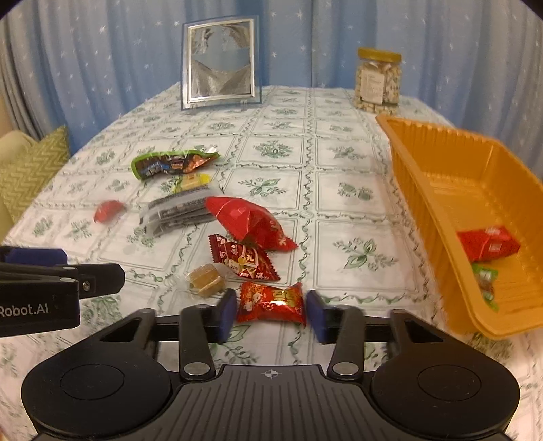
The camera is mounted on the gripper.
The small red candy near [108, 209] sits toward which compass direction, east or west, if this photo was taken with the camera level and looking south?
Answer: East.
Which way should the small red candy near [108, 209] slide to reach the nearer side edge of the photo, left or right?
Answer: Left.
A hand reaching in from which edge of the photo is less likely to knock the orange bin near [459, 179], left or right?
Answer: Left.
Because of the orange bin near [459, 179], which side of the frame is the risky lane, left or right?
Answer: Right.
